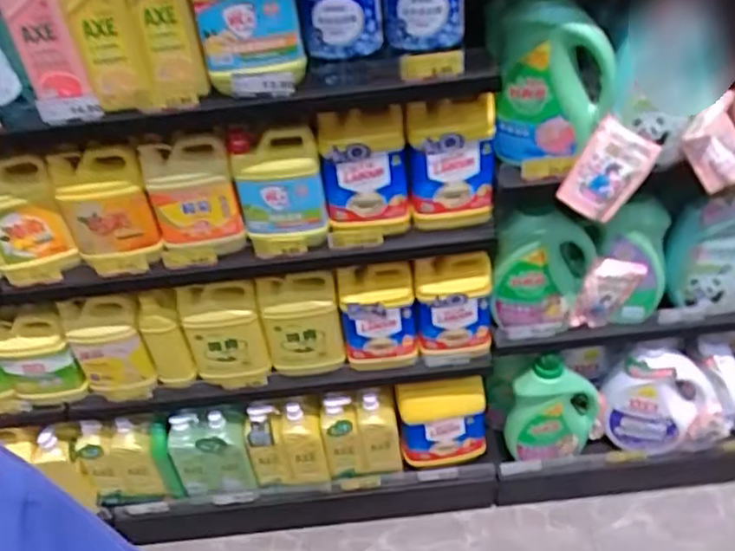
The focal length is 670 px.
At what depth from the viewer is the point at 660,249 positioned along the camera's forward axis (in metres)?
1.289

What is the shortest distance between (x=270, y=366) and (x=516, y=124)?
0.684m

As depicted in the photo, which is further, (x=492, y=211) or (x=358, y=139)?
(x=492, y=211)

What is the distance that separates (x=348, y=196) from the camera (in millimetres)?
1162

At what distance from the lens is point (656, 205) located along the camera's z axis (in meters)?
1.239

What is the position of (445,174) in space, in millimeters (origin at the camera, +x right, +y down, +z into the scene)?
(134, -172, 1145)

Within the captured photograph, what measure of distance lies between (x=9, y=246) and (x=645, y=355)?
127.2 centimetres

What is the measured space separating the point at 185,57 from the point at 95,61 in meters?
0.136

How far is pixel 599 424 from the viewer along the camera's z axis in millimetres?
1552

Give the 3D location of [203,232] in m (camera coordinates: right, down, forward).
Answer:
(-0.286, -0.075, 1.167)

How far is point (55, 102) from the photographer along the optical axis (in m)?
0.985

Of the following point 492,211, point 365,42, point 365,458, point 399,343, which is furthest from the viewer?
point 365,458

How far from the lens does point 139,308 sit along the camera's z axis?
1265mm

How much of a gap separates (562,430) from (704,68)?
2.690 feet

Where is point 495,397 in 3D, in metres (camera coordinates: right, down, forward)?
(0.324, 0.309, 1.700)

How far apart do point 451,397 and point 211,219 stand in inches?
26.00

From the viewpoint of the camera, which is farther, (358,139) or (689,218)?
(689,218)

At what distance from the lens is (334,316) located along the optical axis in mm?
1307

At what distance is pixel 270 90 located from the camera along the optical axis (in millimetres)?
1005

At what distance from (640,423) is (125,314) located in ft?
3.748

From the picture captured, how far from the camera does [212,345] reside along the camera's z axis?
4.394ft

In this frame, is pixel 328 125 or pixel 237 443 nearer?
pixel 328 125

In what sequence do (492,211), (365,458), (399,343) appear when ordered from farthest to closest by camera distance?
(365,458) > (399,343) > (492,211)
